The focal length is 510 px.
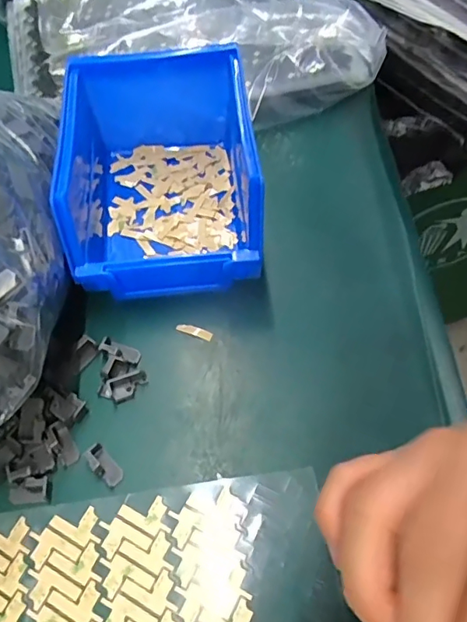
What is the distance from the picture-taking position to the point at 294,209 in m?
0.353

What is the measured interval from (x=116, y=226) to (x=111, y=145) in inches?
2.67

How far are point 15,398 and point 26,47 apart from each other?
0.319 metres

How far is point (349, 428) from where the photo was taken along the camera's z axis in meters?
0.263

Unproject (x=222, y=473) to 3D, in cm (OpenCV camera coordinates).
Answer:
(-0.5, 8.1, 25.2)

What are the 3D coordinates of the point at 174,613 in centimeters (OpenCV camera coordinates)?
(-2.6, 13.4, 22.0)

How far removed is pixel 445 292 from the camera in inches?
42.47

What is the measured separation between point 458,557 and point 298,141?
12.14 inches

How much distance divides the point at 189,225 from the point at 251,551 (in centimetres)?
19.4

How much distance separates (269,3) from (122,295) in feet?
0.944

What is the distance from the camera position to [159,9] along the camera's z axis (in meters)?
0.432

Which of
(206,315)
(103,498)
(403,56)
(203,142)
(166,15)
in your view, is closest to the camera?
(103,498)

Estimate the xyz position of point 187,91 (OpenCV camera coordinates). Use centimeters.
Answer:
(-3.0, -14.2, 33.6)

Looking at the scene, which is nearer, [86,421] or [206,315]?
[86,421]

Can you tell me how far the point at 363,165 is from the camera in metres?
0.358

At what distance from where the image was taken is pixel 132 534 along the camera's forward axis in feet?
0.778

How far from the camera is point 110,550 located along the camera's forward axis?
0.234 metres

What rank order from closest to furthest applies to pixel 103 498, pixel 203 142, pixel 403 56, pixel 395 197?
pixel 103 498 → pixel 395 197 → pixel 203 142 → pixel 403 56

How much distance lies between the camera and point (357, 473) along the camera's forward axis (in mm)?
175

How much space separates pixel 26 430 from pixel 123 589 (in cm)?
8.9

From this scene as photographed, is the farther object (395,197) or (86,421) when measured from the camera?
(395,197)

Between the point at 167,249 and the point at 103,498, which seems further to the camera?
the point at 167,249

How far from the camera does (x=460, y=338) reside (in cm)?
112.2
